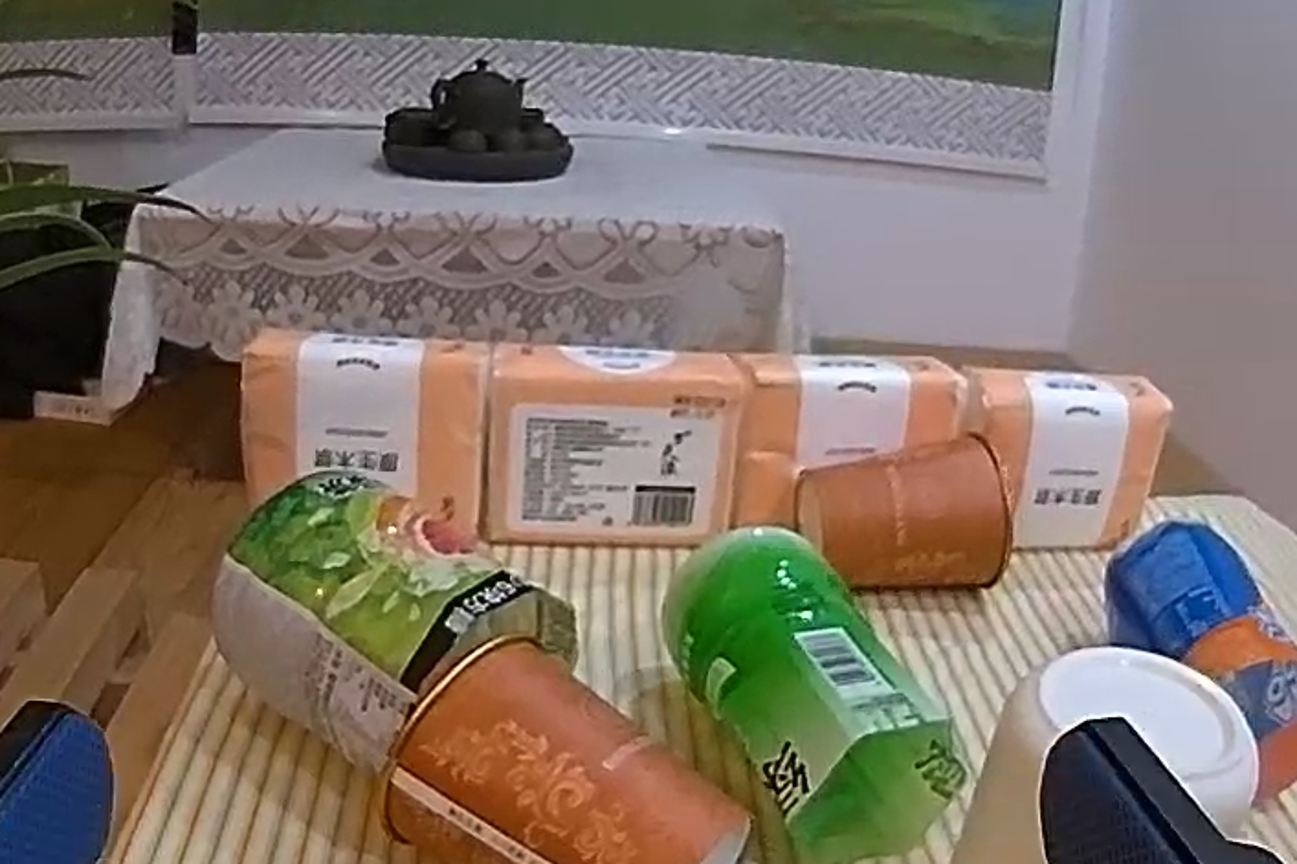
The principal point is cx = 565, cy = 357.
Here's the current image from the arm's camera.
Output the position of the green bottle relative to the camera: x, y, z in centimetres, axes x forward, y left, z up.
[35.0, -6.2, -8.4]
